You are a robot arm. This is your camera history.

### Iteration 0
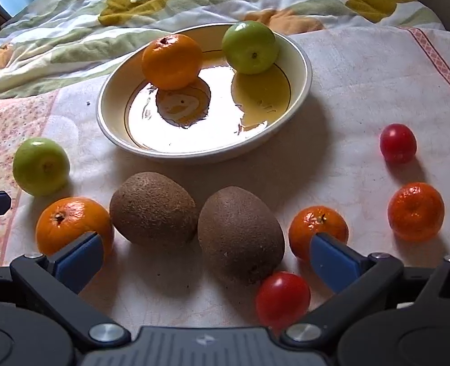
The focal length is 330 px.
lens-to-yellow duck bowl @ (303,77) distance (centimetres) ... 27.8
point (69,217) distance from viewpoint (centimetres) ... 21.0

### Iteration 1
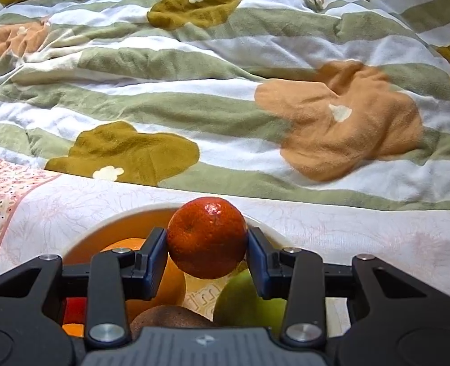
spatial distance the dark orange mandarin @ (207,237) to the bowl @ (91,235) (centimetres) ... 12.6
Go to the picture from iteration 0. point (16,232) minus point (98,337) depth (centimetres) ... 20.4
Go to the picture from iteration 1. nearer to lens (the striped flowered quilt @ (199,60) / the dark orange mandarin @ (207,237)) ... dark orange mandarin
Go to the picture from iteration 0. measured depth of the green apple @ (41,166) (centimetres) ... 25.5
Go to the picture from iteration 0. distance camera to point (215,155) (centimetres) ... 23.6
